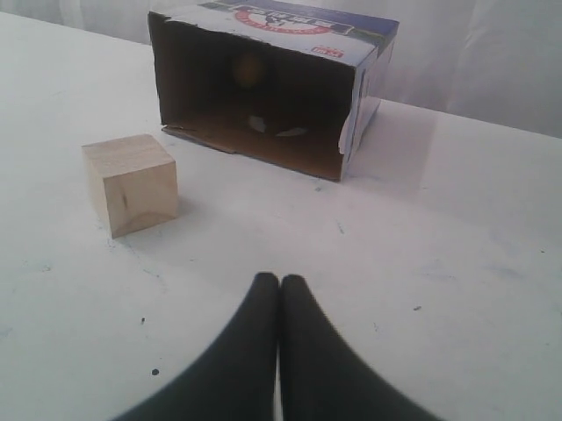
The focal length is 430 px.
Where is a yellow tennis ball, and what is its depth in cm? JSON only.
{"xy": [248, 67], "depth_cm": 64.2}
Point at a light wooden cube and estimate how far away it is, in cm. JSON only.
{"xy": [132, 171], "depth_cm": 35.4}
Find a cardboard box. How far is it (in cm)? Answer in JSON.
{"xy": [270, 81], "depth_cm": 65.5}
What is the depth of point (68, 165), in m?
0.463
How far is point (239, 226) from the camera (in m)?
0.404
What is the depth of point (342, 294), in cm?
34.7
